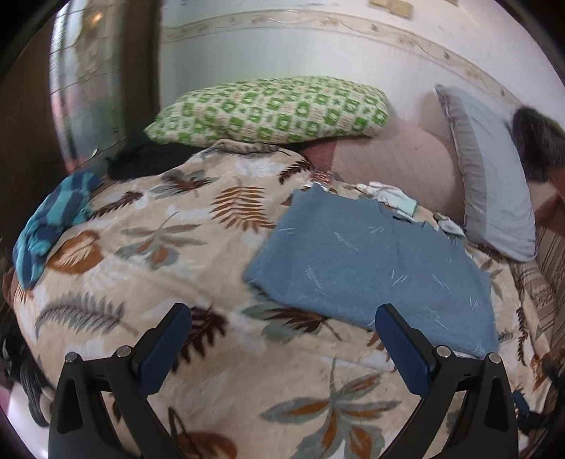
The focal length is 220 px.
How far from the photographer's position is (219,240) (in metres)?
0.35

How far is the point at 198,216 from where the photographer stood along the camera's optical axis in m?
0.39

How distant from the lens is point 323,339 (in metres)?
0.25

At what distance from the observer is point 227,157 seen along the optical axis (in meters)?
0.54

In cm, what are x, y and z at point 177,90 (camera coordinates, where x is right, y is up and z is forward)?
(-56.8, 82.8, 85.3)

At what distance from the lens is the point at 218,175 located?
19.55 inches

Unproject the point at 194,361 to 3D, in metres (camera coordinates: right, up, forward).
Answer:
(-0.101, -0.137, 0.209)

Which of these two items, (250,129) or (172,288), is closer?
(172,288)

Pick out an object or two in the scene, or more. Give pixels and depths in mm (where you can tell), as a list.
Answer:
- green-patterned pillow (268, 113): 464 mm
- pink pillow (399, 159): 507 mm
- grey pillow (494, 184)
- small blue knitted sweater (371, 261): 336 mm

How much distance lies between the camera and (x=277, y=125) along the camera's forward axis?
477 millimetres

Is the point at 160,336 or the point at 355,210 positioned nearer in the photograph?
the point at 160,336

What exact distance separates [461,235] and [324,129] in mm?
460

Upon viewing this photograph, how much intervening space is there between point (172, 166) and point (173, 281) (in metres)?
0.35

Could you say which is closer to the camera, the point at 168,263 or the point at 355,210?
the point at 168,263

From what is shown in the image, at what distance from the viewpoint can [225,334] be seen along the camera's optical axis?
0.24 metres

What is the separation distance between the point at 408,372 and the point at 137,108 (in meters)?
1.24

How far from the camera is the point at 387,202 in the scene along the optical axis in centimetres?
51.1

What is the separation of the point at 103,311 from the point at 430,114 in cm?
108.8
